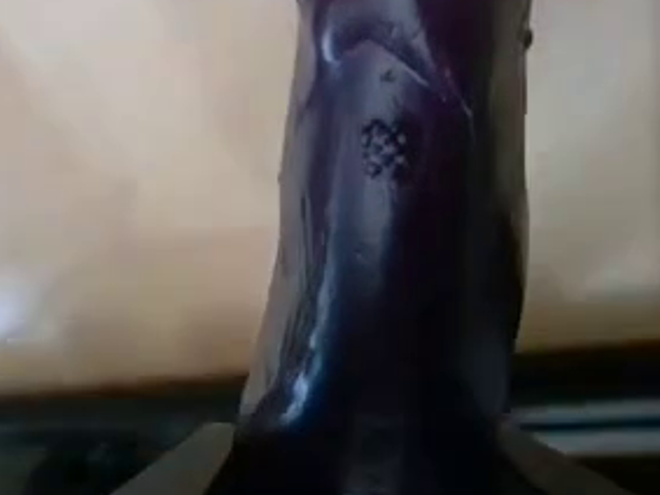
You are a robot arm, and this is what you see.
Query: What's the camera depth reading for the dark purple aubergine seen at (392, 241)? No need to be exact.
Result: 0.08 metres
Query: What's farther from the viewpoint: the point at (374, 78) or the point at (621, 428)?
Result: The point at (621, 428)
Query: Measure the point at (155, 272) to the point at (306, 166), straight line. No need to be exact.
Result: 0.14 metres
